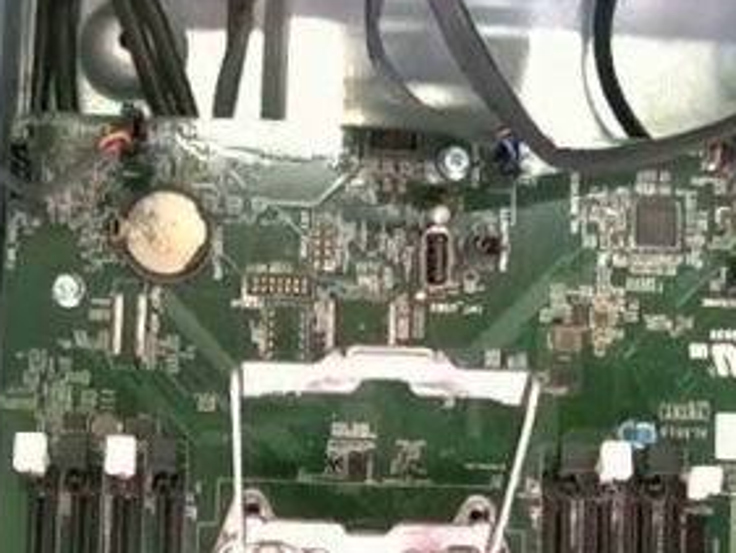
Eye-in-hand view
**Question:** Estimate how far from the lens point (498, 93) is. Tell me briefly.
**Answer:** Approximately 22.4 cm.

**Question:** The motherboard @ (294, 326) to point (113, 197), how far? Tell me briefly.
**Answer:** My estimate is 5.5 cm.

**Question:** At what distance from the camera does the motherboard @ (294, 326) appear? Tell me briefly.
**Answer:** I'd say 25.7 cm.

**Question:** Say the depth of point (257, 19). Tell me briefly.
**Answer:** 28.5 cm or so.

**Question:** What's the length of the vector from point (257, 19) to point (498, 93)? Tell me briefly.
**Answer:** About 8.9 cm.

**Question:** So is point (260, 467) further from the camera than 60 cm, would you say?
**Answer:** no

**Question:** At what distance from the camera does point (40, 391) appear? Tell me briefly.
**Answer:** About 24.9 cm.

